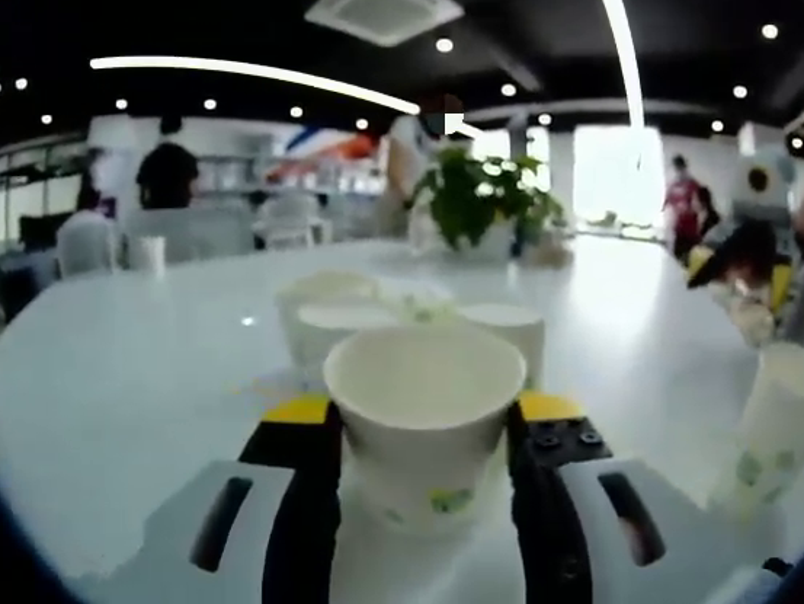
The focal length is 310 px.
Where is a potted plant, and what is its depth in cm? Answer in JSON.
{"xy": [486, 204], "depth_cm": 69.8}
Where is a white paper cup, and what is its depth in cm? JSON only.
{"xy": [531, 341], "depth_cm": 14.5}
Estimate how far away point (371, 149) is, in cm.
579.2
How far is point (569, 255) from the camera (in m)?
0.743
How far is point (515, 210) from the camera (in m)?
0.717
